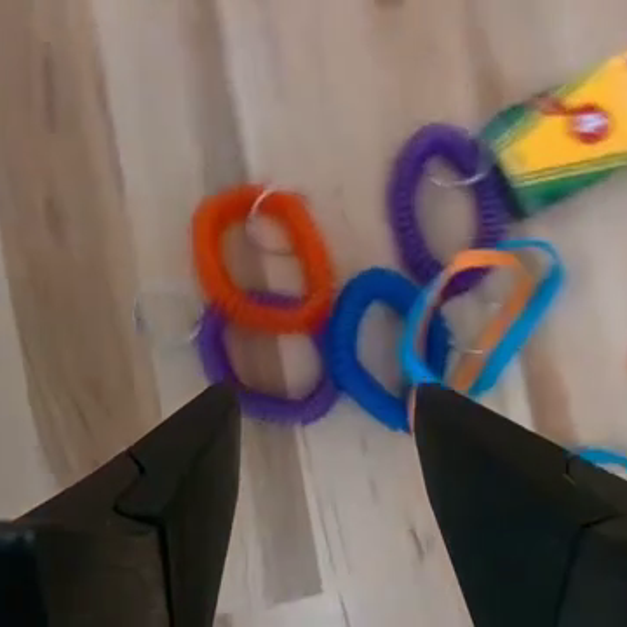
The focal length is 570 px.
Exchanging the purple coil at (441, 140) with the orange coil at (225, 209), does the purple coil at (441, 140) travel toward the image's right or left side?
Left.
Was the camera aimed too far right to have the purple coil at (441, 140) centred?
No.
